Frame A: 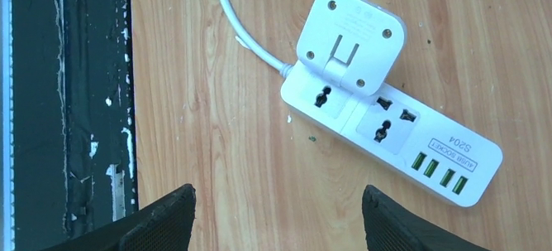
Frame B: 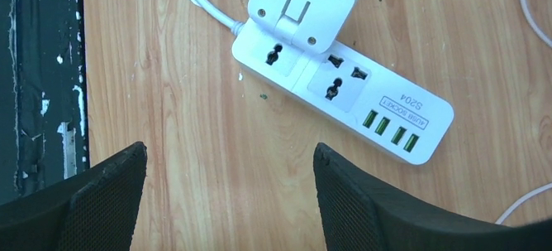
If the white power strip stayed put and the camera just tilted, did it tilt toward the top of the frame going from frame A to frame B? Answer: no
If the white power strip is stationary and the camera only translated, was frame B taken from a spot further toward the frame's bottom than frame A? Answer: yes
